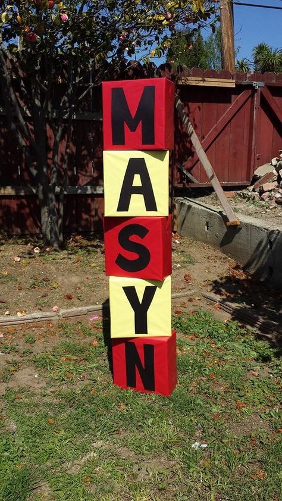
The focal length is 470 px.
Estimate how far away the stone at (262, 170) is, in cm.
875.8
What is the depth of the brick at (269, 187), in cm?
807.8
